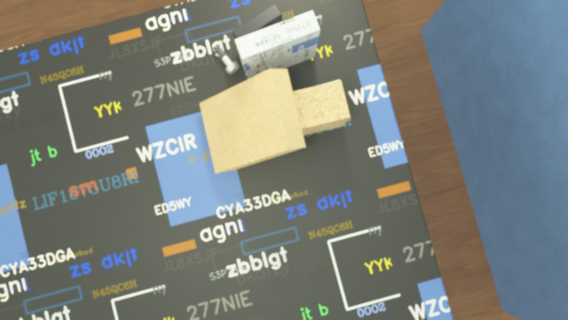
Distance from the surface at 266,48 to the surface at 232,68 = 14.9 cm
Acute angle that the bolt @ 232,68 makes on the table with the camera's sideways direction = 52°
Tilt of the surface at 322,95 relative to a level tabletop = 0°
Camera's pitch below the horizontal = 86°
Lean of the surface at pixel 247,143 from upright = 43°
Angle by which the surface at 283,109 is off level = 42°
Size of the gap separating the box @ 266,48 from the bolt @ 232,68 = 0.5 cm
